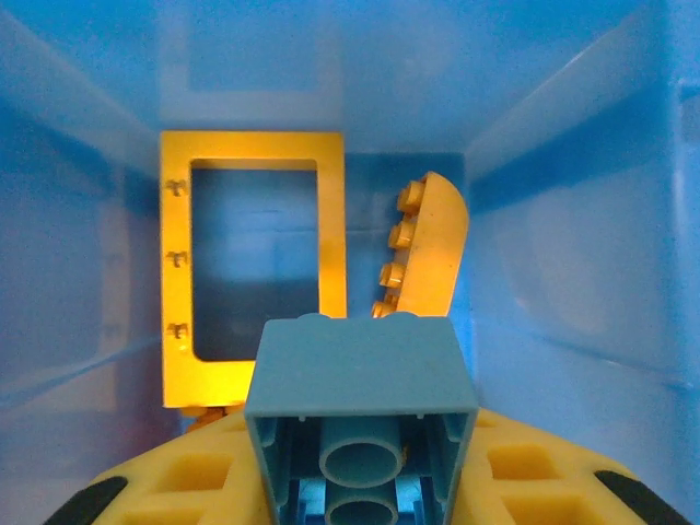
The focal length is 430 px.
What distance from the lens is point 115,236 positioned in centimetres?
12.8

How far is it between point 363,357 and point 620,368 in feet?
0.233

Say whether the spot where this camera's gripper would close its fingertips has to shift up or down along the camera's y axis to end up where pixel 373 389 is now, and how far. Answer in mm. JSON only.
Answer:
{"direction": "up", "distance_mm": 18}

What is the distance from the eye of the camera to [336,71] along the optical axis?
0.383 feet

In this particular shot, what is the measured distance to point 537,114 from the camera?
0.414 ft

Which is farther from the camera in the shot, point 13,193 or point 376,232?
point 376,232

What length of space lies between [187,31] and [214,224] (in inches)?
3.56

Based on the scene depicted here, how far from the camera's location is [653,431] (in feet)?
0.294

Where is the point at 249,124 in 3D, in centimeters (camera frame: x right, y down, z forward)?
(-3.6, -4.8, 14.8)

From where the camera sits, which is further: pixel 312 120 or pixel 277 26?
pixel 312 120

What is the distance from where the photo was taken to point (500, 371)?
6.31 inches

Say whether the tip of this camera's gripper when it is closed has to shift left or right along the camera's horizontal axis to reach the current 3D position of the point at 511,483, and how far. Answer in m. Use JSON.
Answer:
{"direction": "right", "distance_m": 0.021}

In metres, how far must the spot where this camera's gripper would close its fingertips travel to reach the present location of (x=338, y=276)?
0.065

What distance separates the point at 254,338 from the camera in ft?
0.581

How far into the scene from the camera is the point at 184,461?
6.6 centimetres

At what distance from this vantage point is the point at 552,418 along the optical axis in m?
0.127

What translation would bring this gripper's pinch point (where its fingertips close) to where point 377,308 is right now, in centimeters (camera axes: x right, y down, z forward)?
(0.9, -1.7, 7.9)

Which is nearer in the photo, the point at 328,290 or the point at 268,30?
the point at 268,30

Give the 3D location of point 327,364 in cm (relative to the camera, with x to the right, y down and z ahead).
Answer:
(-0.4, 1.5, 6.2)

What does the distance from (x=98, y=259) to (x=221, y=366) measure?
5.3 cm

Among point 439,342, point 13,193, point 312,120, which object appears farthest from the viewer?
point 312,120

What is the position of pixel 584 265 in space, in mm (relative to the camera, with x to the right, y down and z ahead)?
(60, 1, 111)

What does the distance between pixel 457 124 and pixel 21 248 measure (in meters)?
0.131

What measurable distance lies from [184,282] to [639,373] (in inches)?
5.25

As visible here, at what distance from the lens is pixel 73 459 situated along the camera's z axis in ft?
0.339

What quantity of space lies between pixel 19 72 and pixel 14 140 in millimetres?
14

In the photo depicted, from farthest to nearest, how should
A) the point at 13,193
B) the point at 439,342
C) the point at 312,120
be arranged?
the point at 312,120 → the point at 13,193 → the point at 439,342
